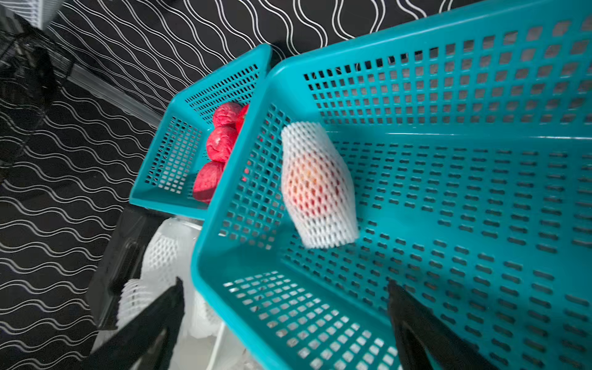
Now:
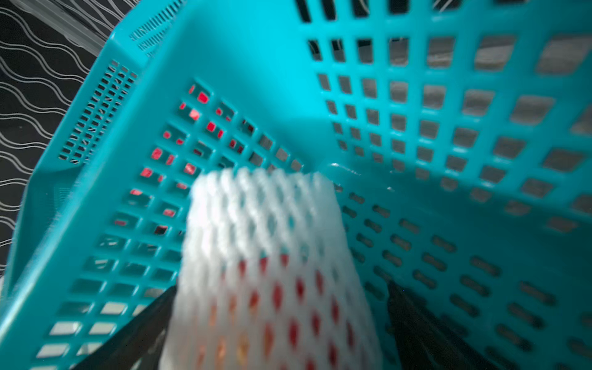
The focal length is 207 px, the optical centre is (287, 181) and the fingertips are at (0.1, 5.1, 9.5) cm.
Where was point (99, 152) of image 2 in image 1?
[246, 131]
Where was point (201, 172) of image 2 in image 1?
[274, 136]
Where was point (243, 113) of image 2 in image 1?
[286, 113]
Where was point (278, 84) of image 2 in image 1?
[296, 103]
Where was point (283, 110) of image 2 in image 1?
[299, 113]
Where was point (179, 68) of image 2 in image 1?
[267, 100]
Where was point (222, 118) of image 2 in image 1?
[280, 116]
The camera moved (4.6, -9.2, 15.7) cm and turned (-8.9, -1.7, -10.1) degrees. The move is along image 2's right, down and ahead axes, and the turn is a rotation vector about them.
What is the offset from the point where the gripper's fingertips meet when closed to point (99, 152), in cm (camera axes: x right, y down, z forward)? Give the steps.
Match in image 1: (246, 131)
Lens distortion: small
Without the rotation = (246, 131) rotated by (8.9, 1.7, 10.1) degrees = (263, 89)
Disparity in x = 263 - 99 = 164 px
Pixels from centre = 263 - 287 = -24 px
Depth = (focal length * move right - pixels from centre * move ahead) / disparity = (207 * 4.6 - (-24) * 15.7) / 164 = (952.2 - (-376.8)) / 164 = 1329 / 164 = 8.1 cm
Right of the camera = (x - centre x) * depth / focal length = (99 - 287) * 8.1 / 207 = -7.4 cm
Down from the camera = (y - centre y) * depth / focal length = (152 - 181) * 8.1 / 207 = -1.1 cm
Offset = (right, down, depth) - fingertips = (-7.4, -1.1, 8.1) - (0.1, 5.1, 9.5) = (-7.5, -6.2, -1.4) cm
Would closing now pinch that exact spot? no
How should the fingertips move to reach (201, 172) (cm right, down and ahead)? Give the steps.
Match in image 1: (274, 136)
Lens distortion: small
Without the rotation = (274, 136) rotated by (8.9, 1.7, 10.1) degrees = (291, 100)
Disparity in x = 291 - 201 = 90 px
Pixels from centre = 291 - 287 = 4 px
Depth = (focal length * move right - pixels from centre * move ahead) / disparity = (207 * 4.6 - 4 * 15.7) / 90 = (952.2 - 62.8) / 90 = 889.4 / 90 = 9.9 cm
Right of the camera = (x - centre x) * depth / focal length = (201 - 287) * 9.9 / 207 = -4.1 cm
Down from the camera = (y - centre y) * depth / focal length = (172 - 181) * 9.9 / 207 = -0.4 cm
Offset = (right, down, depth) - fingertips = (-4.1, -0.4, 9.9) - (0.1, 5.1, 9.5) = (-4.2, -5.5, 0.4) cm
Would closing now pinch that exact spot? no
